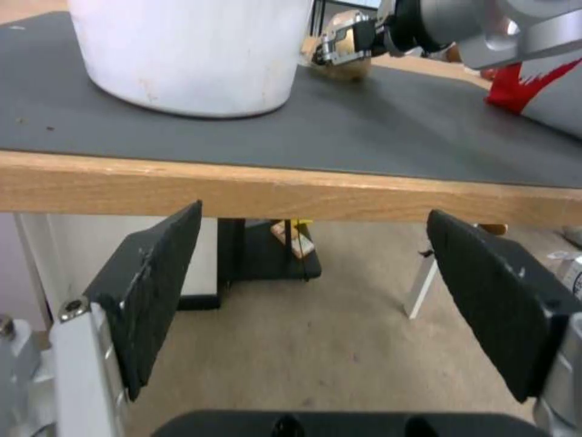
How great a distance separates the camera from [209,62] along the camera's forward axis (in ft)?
0.72

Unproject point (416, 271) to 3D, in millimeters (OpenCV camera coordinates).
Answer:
(636, 196, 1482)

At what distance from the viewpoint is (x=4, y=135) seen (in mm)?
183

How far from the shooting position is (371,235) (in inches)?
64.85

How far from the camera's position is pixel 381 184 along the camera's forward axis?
0.758ft

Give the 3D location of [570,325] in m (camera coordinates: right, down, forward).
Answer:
(0.069, 0.020, 0.071)

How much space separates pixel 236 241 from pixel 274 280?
0.21m

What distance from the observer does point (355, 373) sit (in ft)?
3.37

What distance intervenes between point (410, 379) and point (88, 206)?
1.11 meters

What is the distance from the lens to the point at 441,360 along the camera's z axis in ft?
3.69

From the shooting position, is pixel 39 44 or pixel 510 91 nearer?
pixel 39 44

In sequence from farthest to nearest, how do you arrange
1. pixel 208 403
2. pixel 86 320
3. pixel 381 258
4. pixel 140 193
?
pixel 381 258 → pixel 208 403 → pixel 140 193 → pixel 86 320

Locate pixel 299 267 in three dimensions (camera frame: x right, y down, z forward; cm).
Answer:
(3.9, 15.7, 127.6)

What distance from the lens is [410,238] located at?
1700mm

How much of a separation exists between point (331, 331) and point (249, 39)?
1.02 metres

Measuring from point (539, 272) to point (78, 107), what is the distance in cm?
28.8

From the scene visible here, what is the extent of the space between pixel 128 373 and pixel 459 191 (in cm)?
25.7

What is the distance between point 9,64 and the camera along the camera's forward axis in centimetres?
25.9

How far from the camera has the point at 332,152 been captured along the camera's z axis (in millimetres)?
250

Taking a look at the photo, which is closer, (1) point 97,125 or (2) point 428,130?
(1) point 97,125

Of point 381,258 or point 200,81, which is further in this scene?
point 381,258

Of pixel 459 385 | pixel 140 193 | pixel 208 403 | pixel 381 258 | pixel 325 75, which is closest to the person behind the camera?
pixel 140 193

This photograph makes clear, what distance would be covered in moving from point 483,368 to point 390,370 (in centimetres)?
40.0
